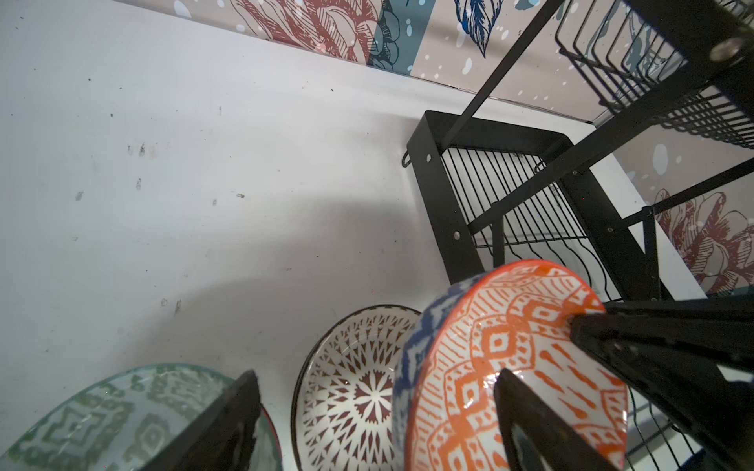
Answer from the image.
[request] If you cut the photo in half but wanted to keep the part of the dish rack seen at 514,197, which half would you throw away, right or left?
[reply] left
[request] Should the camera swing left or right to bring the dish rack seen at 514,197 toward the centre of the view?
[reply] right
